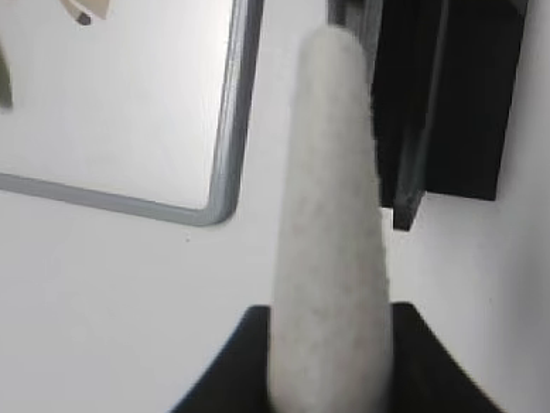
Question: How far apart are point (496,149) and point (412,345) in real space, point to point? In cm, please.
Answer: 19.9cm

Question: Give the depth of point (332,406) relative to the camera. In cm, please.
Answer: 8.4cm

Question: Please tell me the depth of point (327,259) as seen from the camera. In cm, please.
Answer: 9.2cm

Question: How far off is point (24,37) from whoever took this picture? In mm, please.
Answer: 322mm

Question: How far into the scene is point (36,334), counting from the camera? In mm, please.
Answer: 351mm

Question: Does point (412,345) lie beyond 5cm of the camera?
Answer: yes

